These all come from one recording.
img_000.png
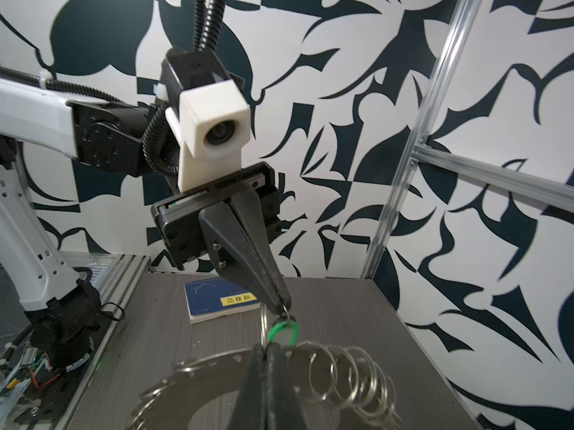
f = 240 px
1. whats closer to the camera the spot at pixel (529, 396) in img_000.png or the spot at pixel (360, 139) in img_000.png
The spot at pixel (529, 396) in img_000.png.
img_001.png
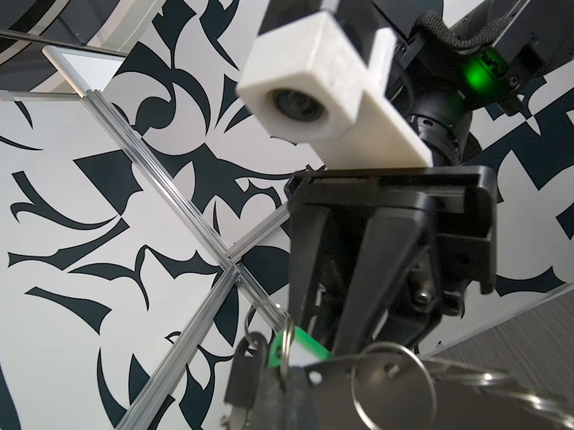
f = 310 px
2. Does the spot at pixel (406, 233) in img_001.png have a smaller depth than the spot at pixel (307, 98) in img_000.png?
Yes.
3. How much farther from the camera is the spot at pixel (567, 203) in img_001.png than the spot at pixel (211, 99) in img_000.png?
20 inches.
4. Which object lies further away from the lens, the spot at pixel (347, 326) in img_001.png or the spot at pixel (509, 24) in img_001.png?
The spot at pixel (509, 24) in img_001.png.
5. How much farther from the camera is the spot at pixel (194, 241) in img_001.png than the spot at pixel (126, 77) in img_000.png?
9 inches.
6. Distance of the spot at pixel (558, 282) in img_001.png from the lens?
About 26 inches.
